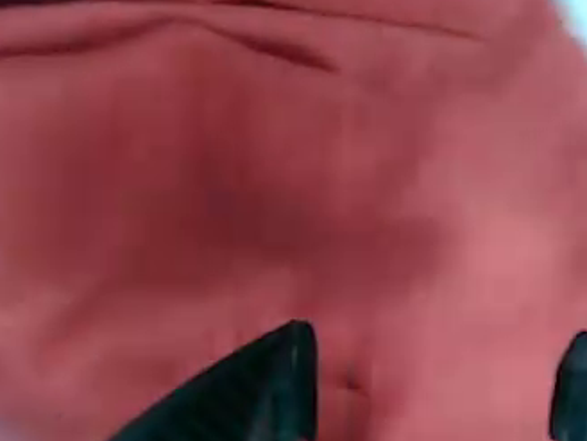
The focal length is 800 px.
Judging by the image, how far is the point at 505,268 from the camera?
0.486ft

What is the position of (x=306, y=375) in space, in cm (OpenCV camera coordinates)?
(0.2, 2.5, 12.9)

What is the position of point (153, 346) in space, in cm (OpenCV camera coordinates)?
(-2.6, 2.4, 15.4)

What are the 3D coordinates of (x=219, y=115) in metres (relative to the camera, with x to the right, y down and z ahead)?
(-0.013, -0.019, 0.148)

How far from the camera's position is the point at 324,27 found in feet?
0.47

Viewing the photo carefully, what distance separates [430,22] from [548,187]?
37 mm

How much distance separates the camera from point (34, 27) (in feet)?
0.48

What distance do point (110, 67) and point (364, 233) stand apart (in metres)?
0.05

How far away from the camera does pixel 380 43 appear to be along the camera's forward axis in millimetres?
144

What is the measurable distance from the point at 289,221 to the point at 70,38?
50 millimetres

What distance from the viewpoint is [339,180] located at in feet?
0.49

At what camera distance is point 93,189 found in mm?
151

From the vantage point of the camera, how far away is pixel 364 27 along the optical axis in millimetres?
143

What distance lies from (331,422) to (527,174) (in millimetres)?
61

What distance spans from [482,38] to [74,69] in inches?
2.84

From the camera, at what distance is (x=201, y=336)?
0.508ft

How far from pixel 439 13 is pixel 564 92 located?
0.03 metres

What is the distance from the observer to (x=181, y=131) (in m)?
0.15
